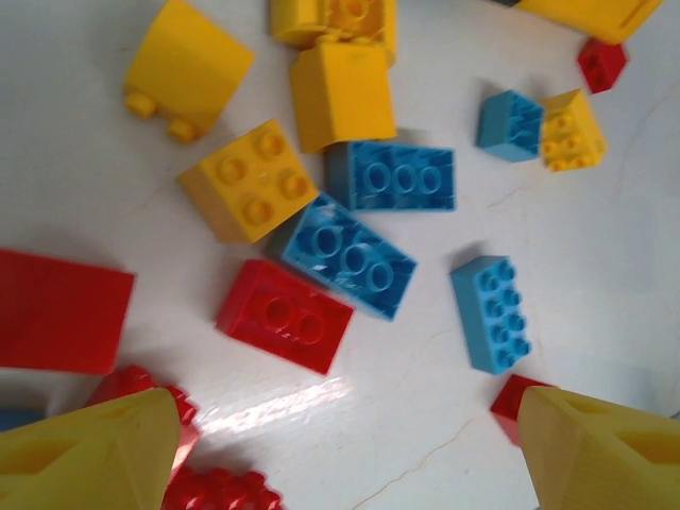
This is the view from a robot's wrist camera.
* **width (the blue lego located at 487,296):** 3.4 cm
* **greater camera distance (the blue brick located at 374,175, the red lego located at 62,308):** the blue brick
* **the blue lego located at 487,296 longest visible dimension:** 6.7 cm
* **depth at the blue lego located at 487,296:** 23.3 cm
